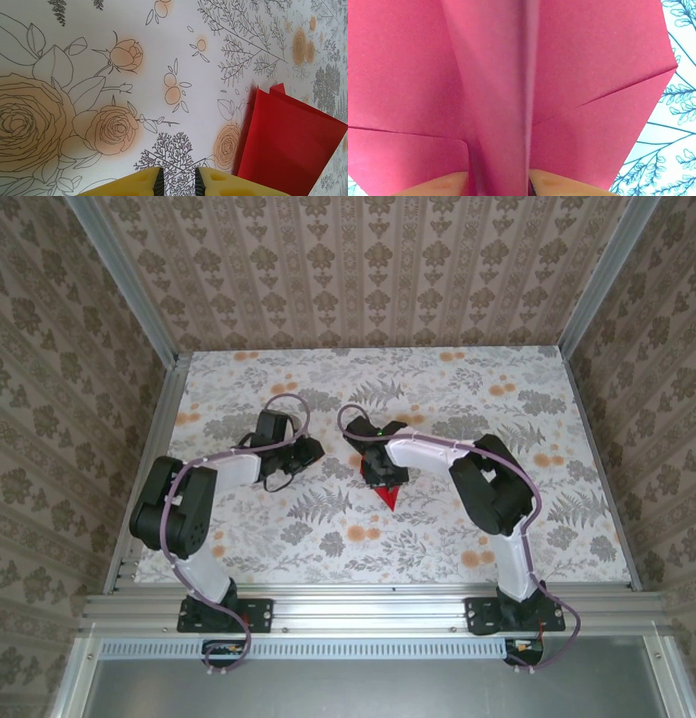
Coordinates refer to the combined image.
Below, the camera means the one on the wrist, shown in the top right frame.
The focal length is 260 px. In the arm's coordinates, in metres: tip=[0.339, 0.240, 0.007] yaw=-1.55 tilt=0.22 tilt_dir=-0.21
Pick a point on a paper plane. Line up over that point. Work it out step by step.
Paper plane: at (378, 42)
Spot straight below the gripper: (496, 181)
Gap right in the picture ~ -0.035 m
Gap up in the picture ~ 0.050 m
Picture right, in the arm's axes = (cos(yaw), sin(yaw)) = (cos(-1.55), sin(-1.55)) = (0.021, -1.000)
Picture up, in the arm's axes = (-sin(yaw), cos(yaw)) = (1.000, 0.021)
Move = gap right * picture right + gap up * picture up = -0.035 * (0.021, -1.000) + 0.050 * (1.000, 0.021) = (0.049, 0.036) m
Target = tip + move = (0.339, 0.240) + (0.049, 0.036) = (0.388, 0.276) m
Distance to move = sqrt(0.049**2 + 0.036**2) = 0.061 m
Lined up before the move (within 0.02 m)? 0.061 >= 0.02, so no
